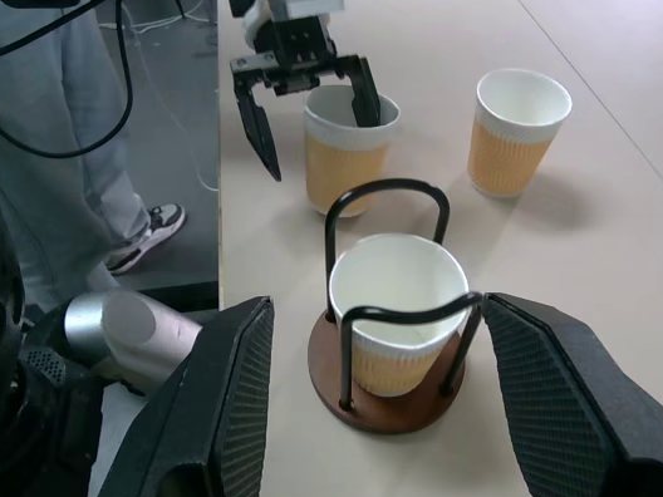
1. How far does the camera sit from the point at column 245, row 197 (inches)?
~17.2 in
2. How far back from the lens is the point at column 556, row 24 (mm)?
~618 mm
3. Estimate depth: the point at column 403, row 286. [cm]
~28.5 cm
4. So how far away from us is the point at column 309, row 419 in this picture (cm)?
~31.5 cm
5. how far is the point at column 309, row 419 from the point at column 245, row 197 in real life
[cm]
~20.5 cm
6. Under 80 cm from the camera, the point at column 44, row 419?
yes
